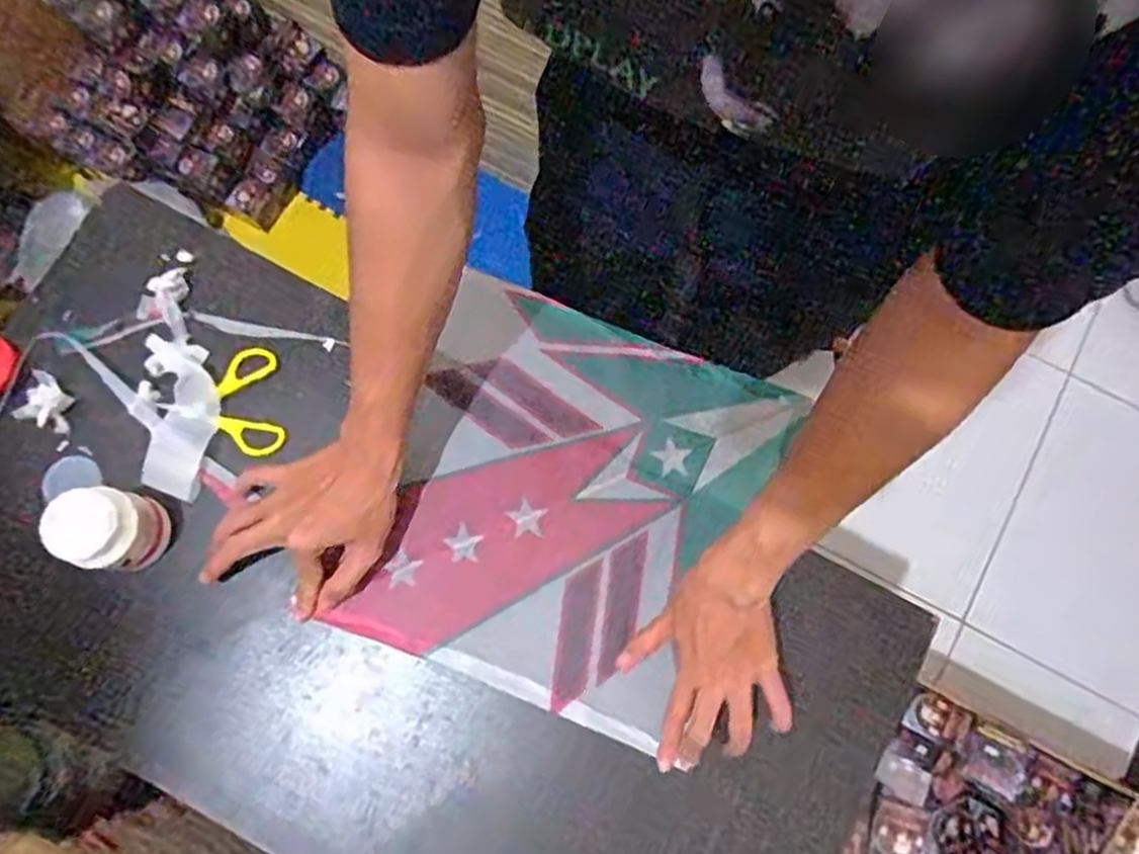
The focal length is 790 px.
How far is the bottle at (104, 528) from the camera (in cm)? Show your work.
Opposite edges: (38, 525), (171, 531)
Actual span ≈ 9.9 cm
Span in pixels = sqrt((171 - 38)^2 + (531 - 525)^2) = 133 px
Distance from the camera = focal length * actual span / span in pixels = 790 * 9.9 / 133 = 58.8 cm
